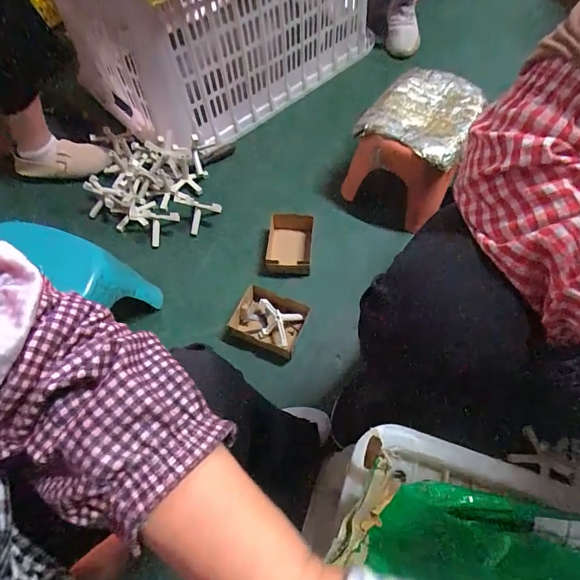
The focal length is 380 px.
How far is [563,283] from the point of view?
0.818 feet

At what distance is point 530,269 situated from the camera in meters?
0.26

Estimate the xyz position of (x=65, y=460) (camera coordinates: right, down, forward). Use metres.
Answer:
(-0.112, 0.085, 0.188)

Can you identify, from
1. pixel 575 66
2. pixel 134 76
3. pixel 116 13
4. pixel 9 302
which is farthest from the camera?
pixel 134 76

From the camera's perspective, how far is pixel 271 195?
1.00 metres

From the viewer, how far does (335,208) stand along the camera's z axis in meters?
0.97

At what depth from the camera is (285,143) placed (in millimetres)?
1059

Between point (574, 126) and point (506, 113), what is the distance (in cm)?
4.8

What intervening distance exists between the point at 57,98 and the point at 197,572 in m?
1.15

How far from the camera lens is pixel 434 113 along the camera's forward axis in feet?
2.66

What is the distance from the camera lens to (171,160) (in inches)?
36.82

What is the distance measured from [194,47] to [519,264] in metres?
0.85

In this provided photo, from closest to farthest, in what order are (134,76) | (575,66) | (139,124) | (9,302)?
(9,302) < (575,66) < (134,76) < (139,124)

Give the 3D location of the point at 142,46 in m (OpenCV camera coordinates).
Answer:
(-0.309, -0.508, 0.783)

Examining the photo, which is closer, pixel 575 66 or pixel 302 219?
pixel 575 66

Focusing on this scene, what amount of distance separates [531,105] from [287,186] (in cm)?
78.6

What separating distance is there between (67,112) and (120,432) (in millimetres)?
1077

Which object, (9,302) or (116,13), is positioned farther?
(116,13)

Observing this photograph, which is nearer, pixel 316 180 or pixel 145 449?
pixel 145 449

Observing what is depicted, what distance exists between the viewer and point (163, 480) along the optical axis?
0.608ft

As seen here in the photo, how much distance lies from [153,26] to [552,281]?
797mm

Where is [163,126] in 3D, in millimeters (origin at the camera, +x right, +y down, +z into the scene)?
(-321, -416, 956)

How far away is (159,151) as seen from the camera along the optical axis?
0.94 metres
